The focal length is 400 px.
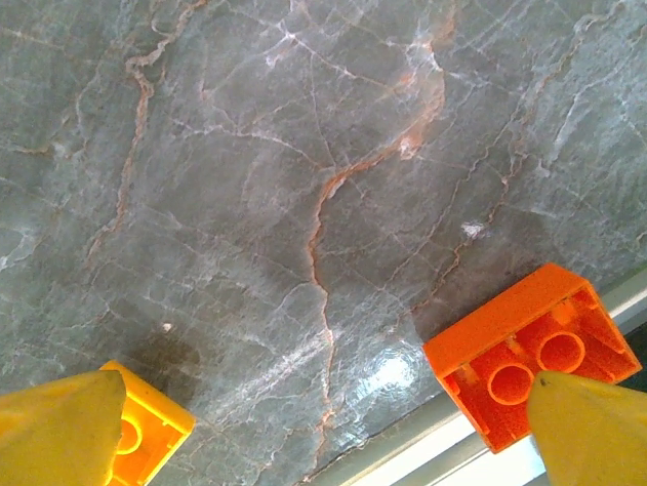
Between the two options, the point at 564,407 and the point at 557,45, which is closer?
the point at 564,407

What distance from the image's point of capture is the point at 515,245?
0.125 metres

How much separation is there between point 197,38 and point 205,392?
113mm

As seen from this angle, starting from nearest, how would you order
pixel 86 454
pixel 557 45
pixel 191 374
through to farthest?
pixel 86 454 < pixel 557 45 < pixel 191 374

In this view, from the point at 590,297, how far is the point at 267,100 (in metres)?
0.111

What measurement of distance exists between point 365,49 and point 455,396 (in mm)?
107

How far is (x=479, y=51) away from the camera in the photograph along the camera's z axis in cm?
11.4

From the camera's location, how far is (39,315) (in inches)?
5.25

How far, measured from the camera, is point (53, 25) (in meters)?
0.114

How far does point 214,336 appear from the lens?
13.4 cm

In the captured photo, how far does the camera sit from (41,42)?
115 mm

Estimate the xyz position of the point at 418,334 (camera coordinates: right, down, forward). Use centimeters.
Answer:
(3.2, 3.0, 13.2)

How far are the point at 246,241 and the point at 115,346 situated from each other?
0.059 m

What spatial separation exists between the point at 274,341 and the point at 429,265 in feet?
0.186

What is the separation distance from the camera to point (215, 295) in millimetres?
131

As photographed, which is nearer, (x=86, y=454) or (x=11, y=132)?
(x=86, y=454)

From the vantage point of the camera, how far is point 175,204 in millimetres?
125

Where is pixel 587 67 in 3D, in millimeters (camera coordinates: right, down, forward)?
(76, -51, 114)

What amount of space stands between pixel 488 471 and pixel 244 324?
0.104m

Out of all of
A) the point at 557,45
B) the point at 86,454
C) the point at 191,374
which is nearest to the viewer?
the point at 86,454

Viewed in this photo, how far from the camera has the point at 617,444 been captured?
0.066 metres

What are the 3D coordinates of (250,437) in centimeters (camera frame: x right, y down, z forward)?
(-2.6, 6.9, 14.1)

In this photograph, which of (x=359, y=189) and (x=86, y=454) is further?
(x=359, y=189)
